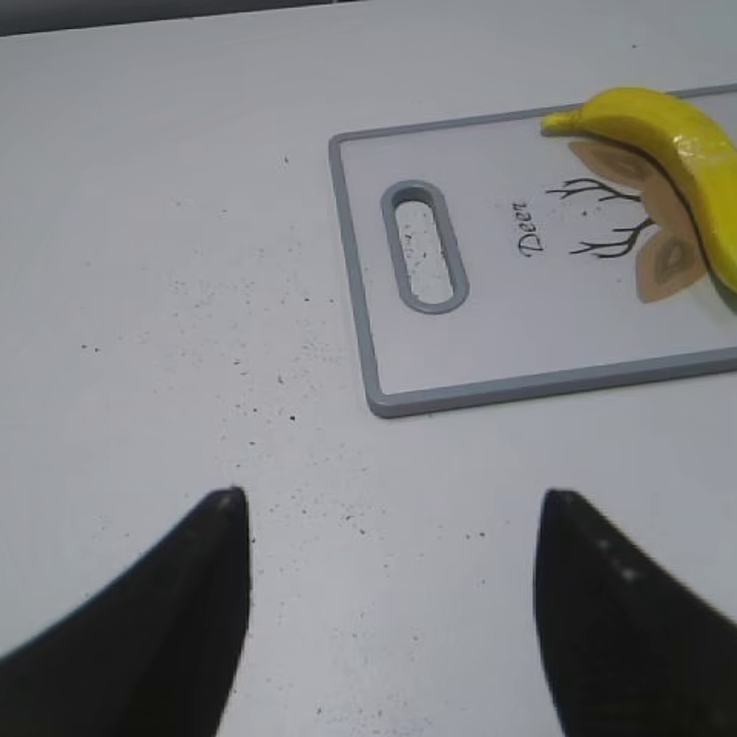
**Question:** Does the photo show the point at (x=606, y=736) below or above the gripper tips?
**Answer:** In the photo, the point at (x=606, y=736) is below the gripper tips.

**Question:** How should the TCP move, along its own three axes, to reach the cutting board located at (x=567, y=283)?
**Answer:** Move 10.2 cm to the right, 4.3 cm down and 31.2 cm forward.

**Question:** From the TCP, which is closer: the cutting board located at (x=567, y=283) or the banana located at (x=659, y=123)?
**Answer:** Looks like the cutting board.

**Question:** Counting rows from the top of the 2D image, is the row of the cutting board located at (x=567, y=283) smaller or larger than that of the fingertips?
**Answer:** The row number is smaller for the cutting board located at (x=567, y=283).

